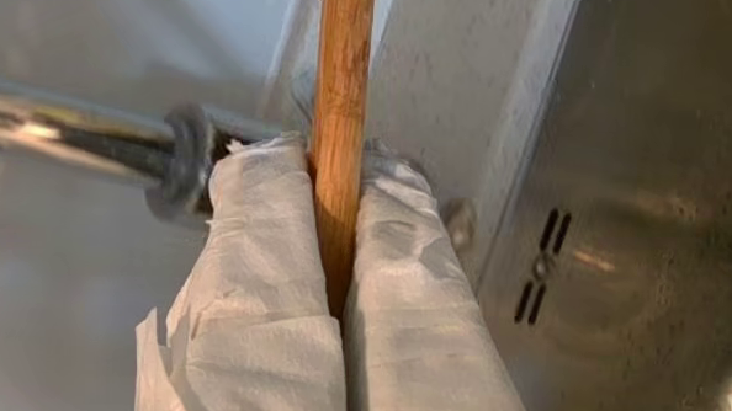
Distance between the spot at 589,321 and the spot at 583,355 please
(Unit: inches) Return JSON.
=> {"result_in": 0.6}
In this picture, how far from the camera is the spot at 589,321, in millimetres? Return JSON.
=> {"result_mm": 378}
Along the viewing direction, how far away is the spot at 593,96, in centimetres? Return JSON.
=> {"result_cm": 34.2}
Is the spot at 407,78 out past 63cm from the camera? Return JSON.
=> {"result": false}
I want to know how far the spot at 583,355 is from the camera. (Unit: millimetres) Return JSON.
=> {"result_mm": 381}
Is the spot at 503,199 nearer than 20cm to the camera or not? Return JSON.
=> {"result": false}
